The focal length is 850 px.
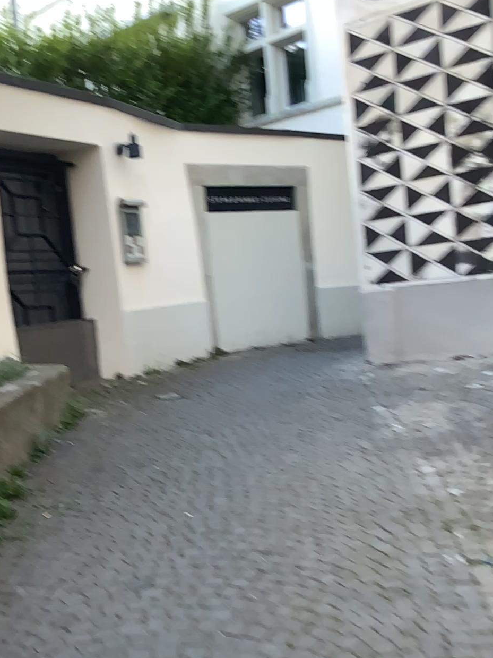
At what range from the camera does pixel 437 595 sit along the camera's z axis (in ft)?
9.04

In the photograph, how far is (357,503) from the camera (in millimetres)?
3717

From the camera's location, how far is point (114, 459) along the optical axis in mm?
4777

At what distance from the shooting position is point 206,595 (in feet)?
9.24

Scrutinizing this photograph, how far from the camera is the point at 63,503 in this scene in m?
3.95

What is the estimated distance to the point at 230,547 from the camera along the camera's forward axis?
3.25 metres

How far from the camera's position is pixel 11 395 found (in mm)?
4821

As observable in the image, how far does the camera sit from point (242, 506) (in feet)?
12.3

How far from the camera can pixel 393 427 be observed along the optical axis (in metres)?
5.01
